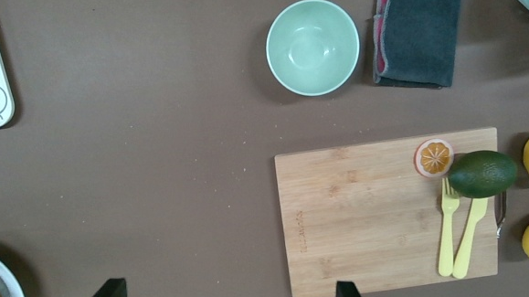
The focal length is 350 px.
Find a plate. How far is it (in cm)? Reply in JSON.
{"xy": [5, 282], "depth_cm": 55.3}
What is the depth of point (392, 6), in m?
0.48
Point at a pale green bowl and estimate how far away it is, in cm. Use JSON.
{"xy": [313, 39], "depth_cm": 48.8}
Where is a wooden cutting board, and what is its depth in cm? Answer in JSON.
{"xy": [362, 216], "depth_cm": 53.8}
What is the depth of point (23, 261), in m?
0.56
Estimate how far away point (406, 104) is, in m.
0.52
